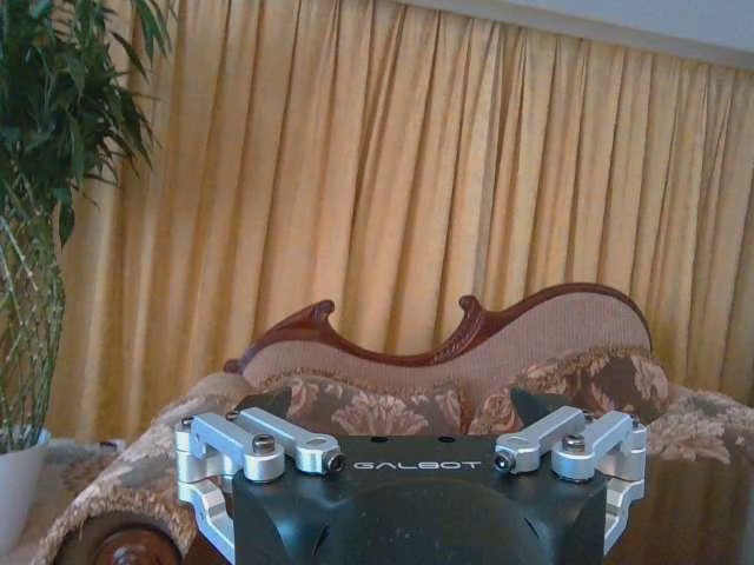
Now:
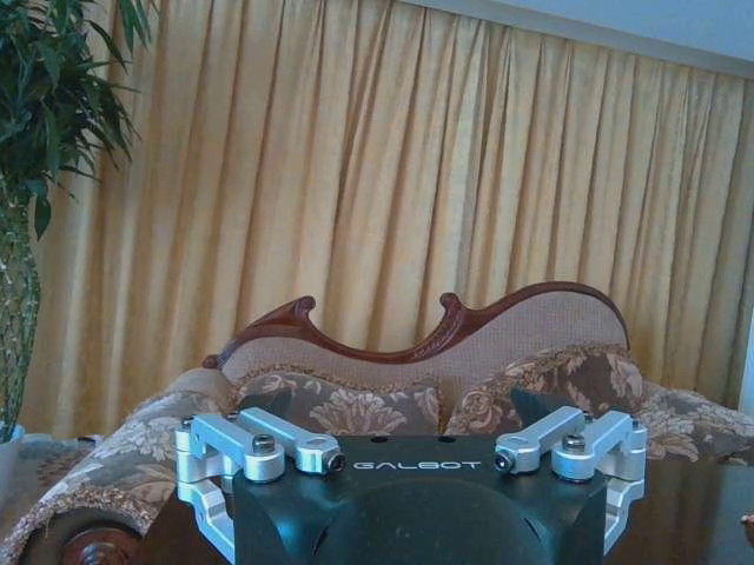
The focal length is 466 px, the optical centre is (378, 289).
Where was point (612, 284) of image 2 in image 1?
[632, 285]
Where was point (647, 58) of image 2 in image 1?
[664, 56]
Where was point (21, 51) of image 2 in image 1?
[47, 62]
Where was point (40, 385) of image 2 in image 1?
[64, 390]
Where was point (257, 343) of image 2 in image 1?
[277, 347]
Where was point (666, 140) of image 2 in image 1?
[685, 138]
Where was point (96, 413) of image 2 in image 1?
[117, 418]
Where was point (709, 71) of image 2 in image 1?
[729, 68]
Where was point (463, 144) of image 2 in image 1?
[479, 146]
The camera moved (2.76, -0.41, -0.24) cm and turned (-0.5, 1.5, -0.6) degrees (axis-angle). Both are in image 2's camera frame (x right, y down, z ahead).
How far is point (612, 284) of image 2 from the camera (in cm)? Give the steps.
Match in image 1: (632, 285)
Lens distortion: small
With the camera's turn undone = (632, 285) rotated by (0.5, -1.5, 0.6) degrees = (616, 284)
Shift in x = 616 - 612 = 4 px, too small to triangulate
Depth ≈ 252.2 cm
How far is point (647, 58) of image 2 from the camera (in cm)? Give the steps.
Match in image 1: (664, 56)
Lens distortion: small
With the camera's turn undone = (664, 56) rotated by (0.5, -1.5, 0.6) degrees = (651, 57)
Shift in x = 651 - 647 = 4 px, too small to triangulate
Depth ≈ 250.7 cm
